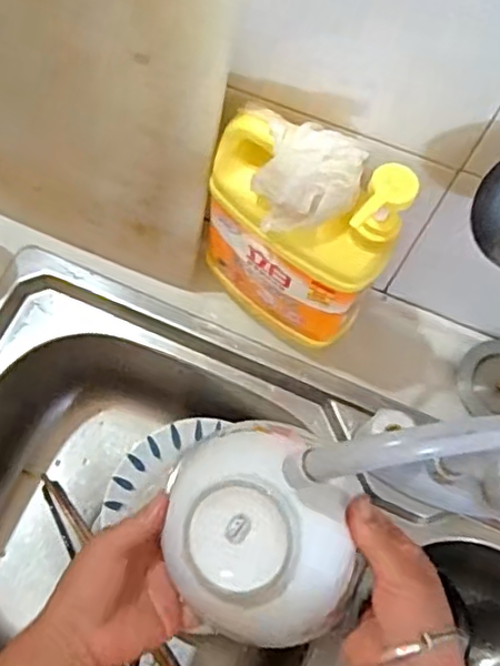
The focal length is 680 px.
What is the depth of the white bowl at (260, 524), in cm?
43.4
